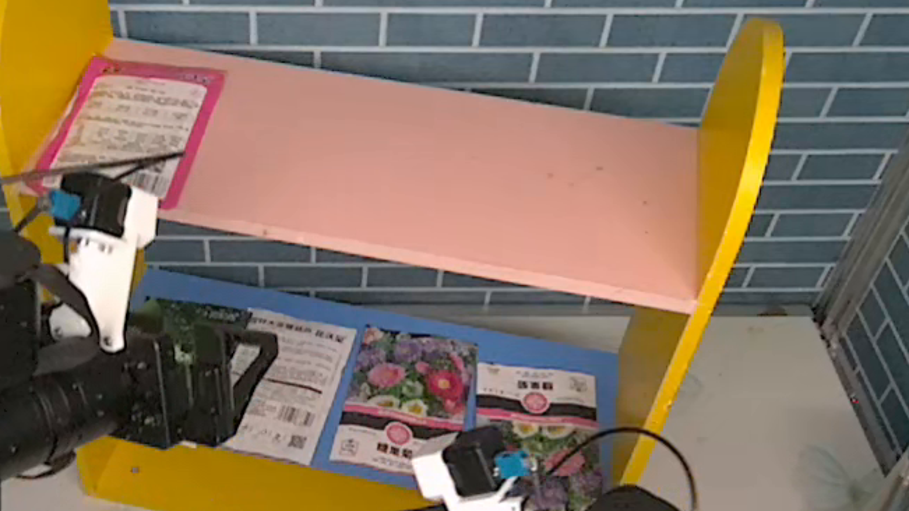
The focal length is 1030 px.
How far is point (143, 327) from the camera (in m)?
0.66
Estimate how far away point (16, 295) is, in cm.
46.4
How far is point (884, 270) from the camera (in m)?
1.19
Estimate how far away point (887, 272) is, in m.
1.18
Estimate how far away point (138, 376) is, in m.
0.56
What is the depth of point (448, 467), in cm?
58.5
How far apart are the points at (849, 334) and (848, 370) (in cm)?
5.2
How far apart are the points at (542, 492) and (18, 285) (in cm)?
56.4
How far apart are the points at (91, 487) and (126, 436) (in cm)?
48.4
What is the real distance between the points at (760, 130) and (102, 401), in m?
0.42
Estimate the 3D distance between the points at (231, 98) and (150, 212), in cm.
29.7
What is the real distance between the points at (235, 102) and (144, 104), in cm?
7.3
